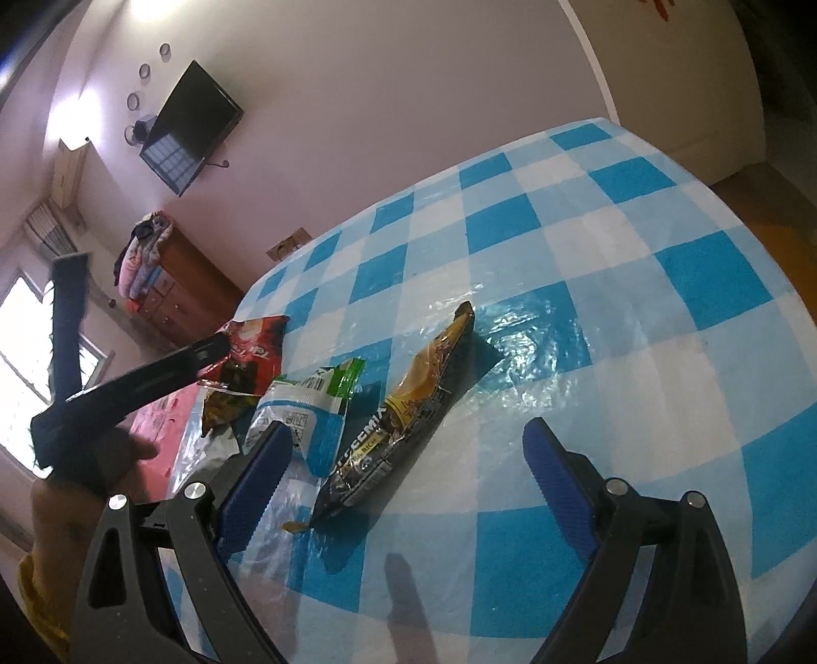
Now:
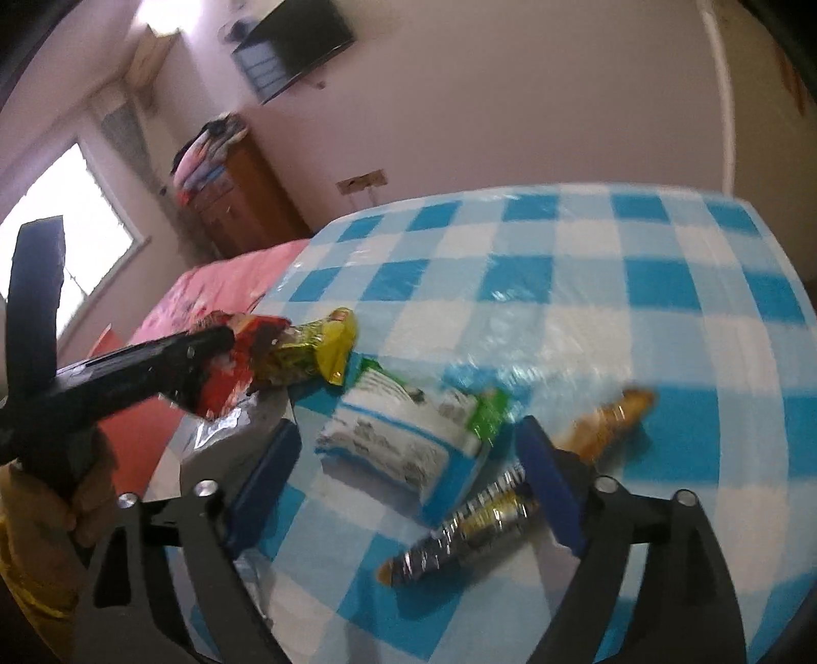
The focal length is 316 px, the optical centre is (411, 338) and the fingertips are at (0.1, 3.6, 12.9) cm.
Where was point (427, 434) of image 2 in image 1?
[296, 403]
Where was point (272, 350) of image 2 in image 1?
[211, 394]
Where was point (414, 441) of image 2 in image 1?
[288, 410]
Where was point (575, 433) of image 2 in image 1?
[413, 366]
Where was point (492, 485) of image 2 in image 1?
[360, 434]
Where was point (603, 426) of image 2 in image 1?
[432, 350]
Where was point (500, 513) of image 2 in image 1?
[368, 452]
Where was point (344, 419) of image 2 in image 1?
[255, 418]
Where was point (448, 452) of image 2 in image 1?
[314, 412]
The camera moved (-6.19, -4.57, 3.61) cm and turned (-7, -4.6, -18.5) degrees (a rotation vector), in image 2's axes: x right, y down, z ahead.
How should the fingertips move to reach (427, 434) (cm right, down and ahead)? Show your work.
Match in image 1: (296, 403)
Lens distortion: too large to triangulate
Depth by eye: about 13.2 cm
Right of the camera = (x - centre x) * depth / focal length = (427 - 411) * 13.2 / 316 = 0.7 cm
Down from the camera = (y - centre y) * depth / focal length = (434 - 338) * 13.2 / 316 = 4.0 cm
From the fingertips = (right, down, depth) - fingertips = (0.7, 4.0, 13.2) - (0.1, 3.6, 12.9) = (0.6, 0.4, 0.3) cm
Between the fingers? yes
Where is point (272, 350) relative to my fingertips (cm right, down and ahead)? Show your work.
Match in image 1: (211, 394)
Lens distortion: noticeable, but triangulation still works here
Without the rotation = (211, 394) rotated by (7, 4.6, 18.5) degrees = (244, 295)
Parallax in y = 295 - 350 = -55 px
Pixels from centre = 295 - 338 = -43 px
Depth = (focal length * move down - pixels from centre * move ahead) / parallax = (316 * (-4.57) - (-43) * 3.61) / (-55) = (-1444.12 - (-155.23)) / (-55) = -1288.89 / (-55) = 23.4 cm
Right of the camera: about -11.0 cm
Down from the camera: about 0.9 cm
From the fingertips = (right, down, depth) - fingertips = (-11.0, 0.9, 23.4) - (0.1, 3.6, 12.9) = (-11.1, -2.7, 10.5) cm
Between the fingers? no
